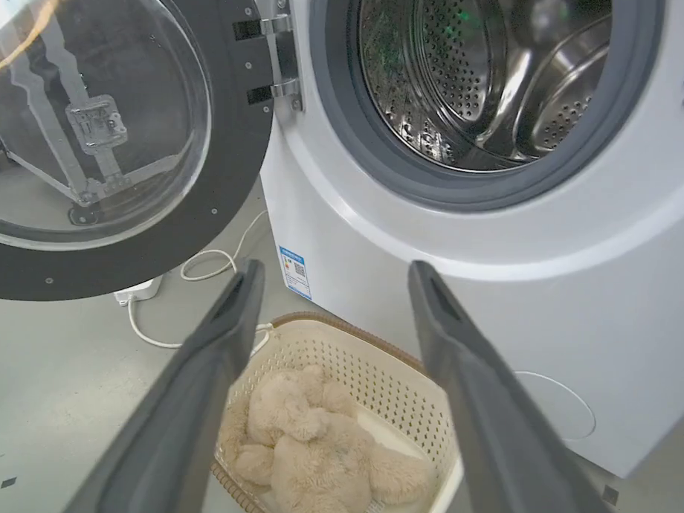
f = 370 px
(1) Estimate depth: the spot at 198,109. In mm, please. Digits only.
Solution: 406
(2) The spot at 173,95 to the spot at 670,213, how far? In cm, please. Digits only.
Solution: 47.2
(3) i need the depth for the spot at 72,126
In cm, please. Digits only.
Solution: 35.2
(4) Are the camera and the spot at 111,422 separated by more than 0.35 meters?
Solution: Yes.
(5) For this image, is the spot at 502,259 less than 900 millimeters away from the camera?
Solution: Yes.
